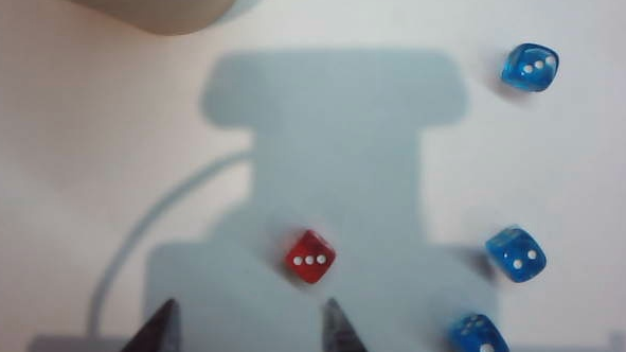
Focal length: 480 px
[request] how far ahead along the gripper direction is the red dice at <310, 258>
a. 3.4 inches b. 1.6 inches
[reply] b. 1.6 inches
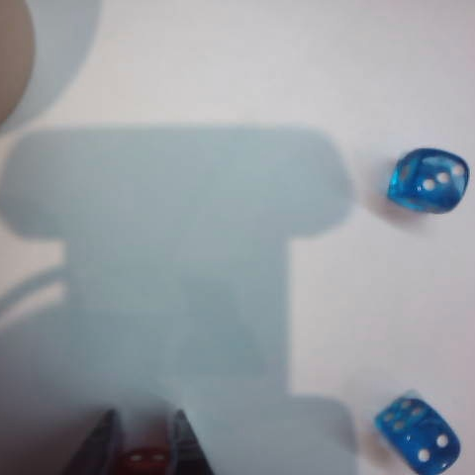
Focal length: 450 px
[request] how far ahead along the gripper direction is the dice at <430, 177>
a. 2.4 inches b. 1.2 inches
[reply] b. 1.2 inches
